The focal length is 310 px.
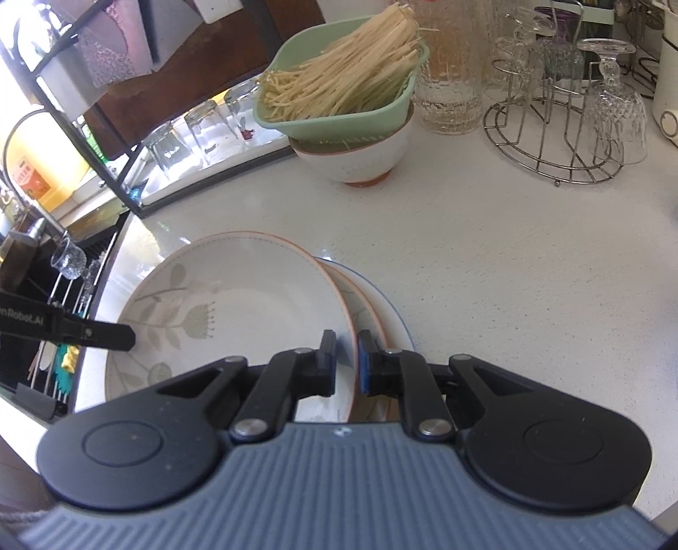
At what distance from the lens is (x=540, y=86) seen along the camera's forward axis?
0.844 feet

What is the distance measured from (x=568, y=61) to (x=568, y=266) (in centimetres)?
22.2

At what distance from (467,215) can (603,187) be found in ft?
0.510

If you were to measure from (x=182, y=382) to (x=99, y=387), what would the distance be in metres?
0.317

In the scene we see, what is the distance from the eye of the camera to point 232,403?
0.072 meters

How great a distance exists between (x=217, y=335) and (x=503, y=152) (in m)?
0.304

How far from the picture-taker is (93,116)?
0.321 meters

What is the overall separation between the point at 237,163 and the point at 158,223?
0.475ft

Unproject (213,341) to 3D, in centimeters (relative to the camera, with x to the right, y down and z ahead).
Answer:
(-8.8, 5.6, 19.2)

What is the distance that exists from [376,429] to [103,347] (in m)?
0.194

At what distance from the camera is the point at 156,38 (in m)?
0.234

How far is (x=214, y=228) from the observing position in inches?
13.14

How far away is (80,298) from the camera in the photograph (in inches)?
19.63

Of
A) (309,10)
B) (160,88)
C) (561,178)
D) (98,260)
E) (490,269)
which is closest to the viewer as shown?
(490,269)

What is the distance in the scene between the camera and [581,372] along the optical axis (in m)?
0.152

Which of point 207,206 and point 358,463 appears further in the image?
point 207,206

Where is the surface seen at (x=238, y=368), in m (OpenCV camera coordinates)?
(-0.030, 0.031, 0.081)

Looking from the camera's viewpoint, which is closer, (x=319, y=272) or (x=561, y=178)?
(x=319, y=272)

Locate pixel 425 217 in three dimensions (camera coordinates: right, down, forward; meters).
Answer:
(0.070, -0.036, 0.261)

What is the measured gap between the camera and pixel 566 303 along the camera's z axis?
0.182m

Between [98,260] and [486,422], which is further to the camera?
[98,260]

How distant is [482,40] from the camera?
24.7cm

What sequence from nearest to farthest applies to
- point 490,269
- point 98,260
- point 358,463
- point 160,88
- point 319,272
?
point 358,463, point 319,272, point 490,269, point 160,88, point 98,260
